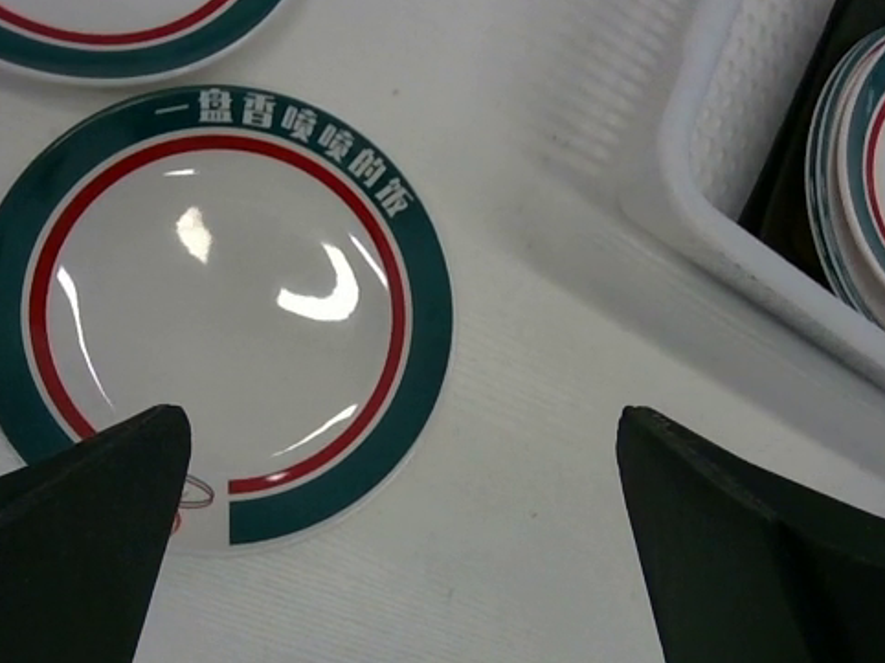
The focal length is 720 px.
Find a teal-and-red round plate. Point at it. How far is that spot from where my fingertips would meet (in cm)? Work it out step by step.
Where the fingertips would meet: at (400, 421), depth ≈ 14.9 cm
Teal-and-red round plate: at (213, 314), depth ≈ 31.5 cm
Forward = object depth − fingertip depth = 31.5 − 14.9 = 16.6 cm
Right of the fingertips ≈ -8.8 cm
Down from the fingertips ≈ -2.8 cm
Distance = √(forward² + right² + down²) = √(16.6² + (-8.8)² + (-2.8)²) = 19.0 cm
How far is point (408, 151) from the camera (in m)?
0.344
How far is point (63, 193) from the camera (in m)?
0.289
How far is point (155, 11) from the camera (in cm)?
30.6
